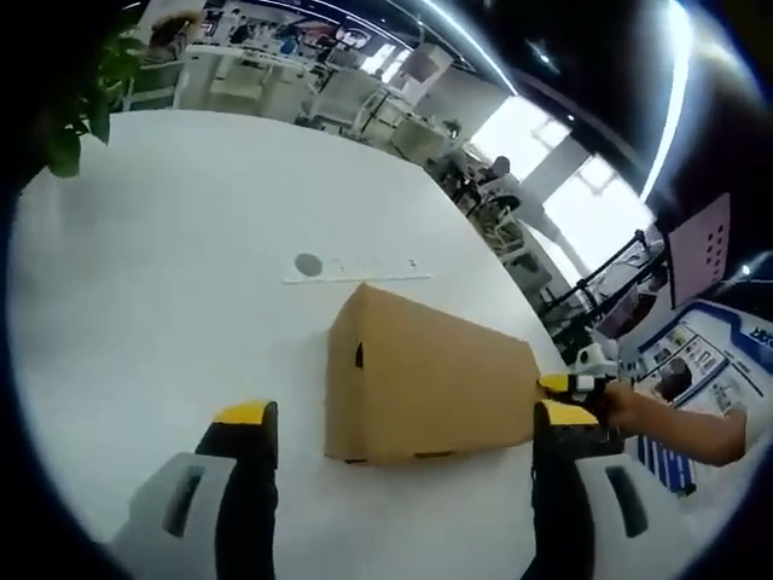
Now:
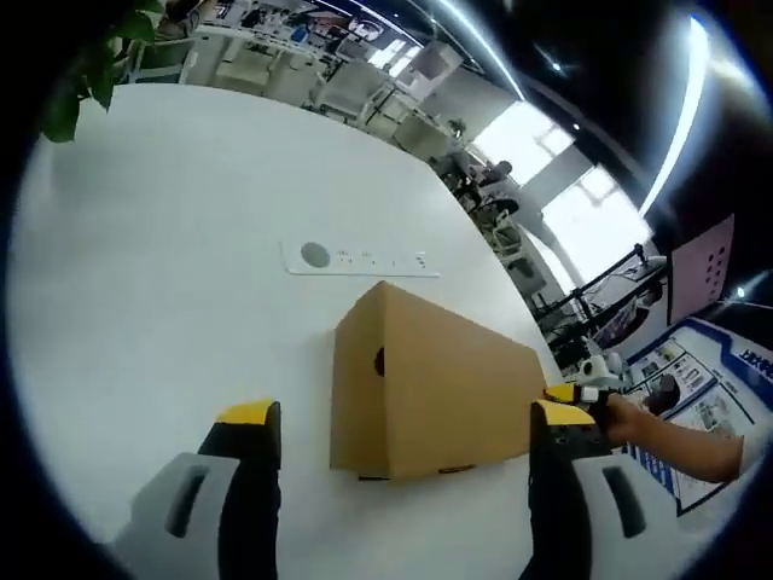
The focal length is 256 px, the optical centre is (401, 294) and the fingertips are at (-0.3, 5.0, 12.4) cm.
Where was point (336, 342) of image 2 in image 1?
[330, 341]
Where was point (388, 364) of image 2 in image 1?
[366, 357]
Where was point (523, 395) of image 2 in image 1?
[516, 387]
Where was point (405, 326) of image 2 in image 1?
[387, 325]
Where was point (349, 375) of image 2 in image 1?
[340, 371]
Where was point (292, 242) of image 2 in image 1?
[285, 254]
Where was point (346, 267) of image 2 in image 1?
[338, 274]
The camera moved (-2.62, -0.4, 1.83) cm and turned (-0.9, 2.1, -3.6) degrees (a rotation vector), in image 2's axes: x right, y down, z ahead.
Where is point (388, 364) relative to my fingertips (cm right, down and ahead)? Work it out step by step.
Same point in image 1: (366, 357)
Lens distortion: small
Corrected for the turn = (366, 357) rotated by (0.9, -2.1, 3.6) degrees = (353, 350)
Disparity in x = 353 − 388 = -35 px
Pixels from centre = 353 − 401 = -48 px
Depth = (focal length × move right − pixels from centre × move ahead) ÷ disparity = (256 × (-2.62) − (-48) × 1.83) ÷ (-35) = (-670.72 − (-87.84)) ÷ (-35) = -582.88 ÷ (-35) = 16.7 cm
Right of the camera = (x − centre x) × depth ÷ focal length = (388 − 401) × 16.7 ÷ 256 = -0.8 cm
Down from the camera = (y − centre y) × depth ÷ focal length = (364 − 294) × 16.7 ÷ 256 = 4.6 cm
From the fingertips = (right, down, depth) − fingertips = (-0.8, 4.6, 16.7) − (-0.3, 5.0, 12.4) = (-0.5, -0.4, 4.3) cm
Between the fingers? no
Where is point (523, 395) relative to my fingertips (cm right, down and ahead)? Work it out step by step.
Same point in image 1: (516, 387)
Lens distortion: too large to triangulate
Depth ≈ 26.1 cm
Right of the camera ≈ 14.5 cm
Down from the camera ≈ 12.0 cm
From the fingertips = (right, down, depth) − fingertips = (14.5, 12.0, 26.1) − (-0.3, 5.0, 12.4) = (14.8, 7.0, 13.7) cm
Between the fingers? no
